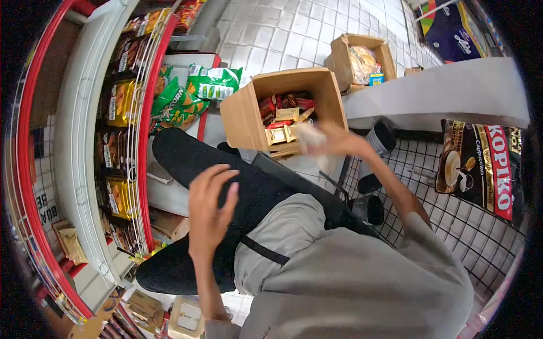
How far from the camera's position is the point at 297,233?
15.58 inches

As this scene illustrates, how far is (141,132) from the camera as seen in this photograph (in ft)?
1.362

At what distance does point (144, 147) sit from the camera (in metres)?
0.438

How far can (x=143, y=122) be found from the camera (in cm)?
41.1

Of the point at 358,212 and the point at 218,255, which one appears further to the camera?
the point at 358,212

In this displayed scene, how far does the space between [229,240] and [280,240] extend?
0.580ft

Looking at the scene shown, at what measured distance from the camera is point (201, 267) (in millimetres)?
298

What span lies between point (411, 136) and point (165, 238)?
1.227 m

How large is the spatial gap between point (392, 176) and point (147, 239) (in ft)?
2.570

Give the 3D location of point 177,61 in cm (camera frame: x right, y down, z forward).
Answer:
(-52.2, -60.5, 73.7)

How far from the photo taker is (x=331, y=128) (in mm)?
397

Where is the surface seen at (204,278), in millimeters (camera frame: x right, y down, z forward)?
(-143, 241, 305)

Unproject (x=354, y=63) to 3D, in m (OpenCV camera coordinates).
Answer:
(0.435, -0.541, 0.697)

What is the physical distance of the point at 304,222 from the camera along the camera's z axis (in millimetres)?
410

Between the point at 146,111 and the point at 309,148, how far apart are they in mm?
491

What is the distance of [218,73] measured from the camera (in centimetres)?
69.6

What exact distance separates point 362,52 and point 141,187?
1.190 metres

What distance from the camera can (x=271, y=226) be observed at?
17.08 inches

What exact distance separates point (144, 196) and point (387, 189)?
70.9cm
